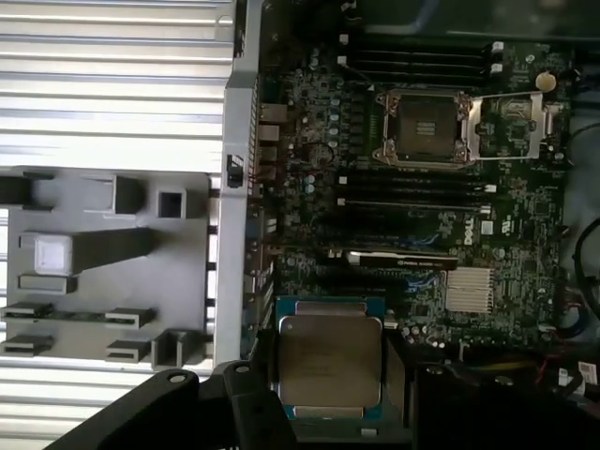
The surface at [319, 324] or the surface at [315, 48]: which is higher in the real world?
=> surface at [319, 324]
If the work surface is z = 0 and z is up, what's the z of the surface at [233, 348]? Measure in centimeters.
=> 16.6
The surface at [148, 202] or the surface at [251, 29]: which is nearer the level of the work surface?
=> surface at [148, 202]
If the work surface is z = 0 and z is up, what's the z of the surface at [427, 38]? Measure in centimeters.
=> 2.2
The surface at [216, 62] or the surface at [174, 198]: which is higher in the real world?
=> surface at [174, 198]
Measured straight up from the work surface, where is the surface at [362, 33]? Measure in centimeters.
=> 2.4
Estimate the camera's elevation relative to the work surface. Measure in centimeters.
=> 39.1
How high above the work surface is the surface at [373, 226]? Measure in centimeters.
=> 1.7
